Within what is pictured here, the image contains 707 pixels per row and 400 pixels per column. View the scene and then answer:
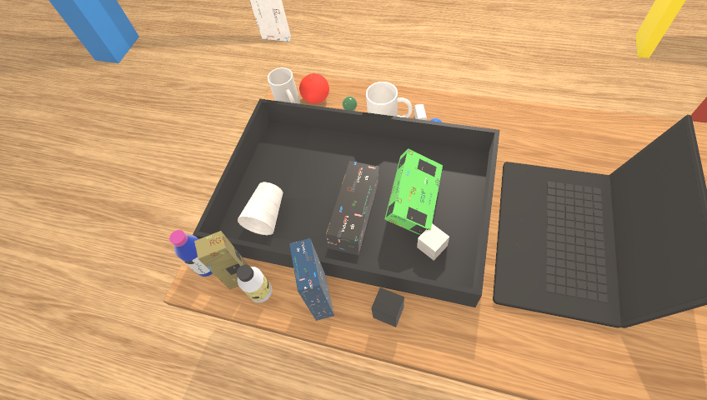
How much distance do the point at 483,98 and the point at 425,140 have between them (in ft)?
0.713

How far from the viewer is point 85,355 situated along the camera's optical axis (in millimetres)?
1654

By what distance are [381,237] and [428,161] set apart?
20.4 centimetres

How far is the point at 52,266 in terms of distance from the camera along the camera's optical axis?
6.155 feet

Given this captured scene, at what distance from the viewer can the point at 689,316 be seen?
790mm

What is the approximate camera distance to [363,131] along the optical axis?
3.529 feet

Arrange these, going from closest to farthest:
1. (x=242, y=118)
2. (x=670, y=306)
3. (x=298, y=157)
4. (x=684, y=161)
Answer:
(x=670, y=306)
(x=684, y=161)
(x=298, y=157)
(x=242, y=118)

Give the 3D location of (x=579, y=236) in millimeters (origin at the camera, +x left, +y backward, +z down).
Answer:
(-473, -878, 76)

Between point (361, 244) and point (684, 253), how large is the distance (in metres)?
0.574

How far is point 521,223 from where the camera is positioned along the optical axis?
90.6 cm

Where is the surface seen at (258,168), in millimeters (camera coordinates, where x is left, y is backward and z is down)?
(239, -1060, -79)

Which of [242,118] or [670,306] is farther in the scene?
[242,118]

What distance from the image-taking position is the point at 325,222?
962 millimetres

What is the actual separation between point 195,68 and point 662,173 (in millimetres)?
2380

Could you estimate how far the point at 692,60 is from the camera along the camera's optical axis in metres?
2.152

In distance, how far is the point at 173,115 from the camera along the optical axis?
229.4 cm

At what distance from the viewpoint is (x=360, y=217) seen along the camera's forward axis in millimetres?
876

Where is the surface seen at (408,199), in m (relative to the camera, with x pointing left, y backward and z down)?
(-0.115, -0.886, -0.001)

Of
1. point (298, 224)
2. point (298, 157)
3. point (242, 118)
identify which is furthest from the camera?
point (242, 118)

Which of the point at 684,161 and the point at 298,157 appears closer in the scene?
the point at 684,161

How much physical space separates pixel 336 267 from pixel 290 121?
462 mm

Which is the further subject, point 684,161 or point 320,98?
point 320,98

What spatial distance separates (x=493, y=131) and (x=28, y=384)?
191.0 cm
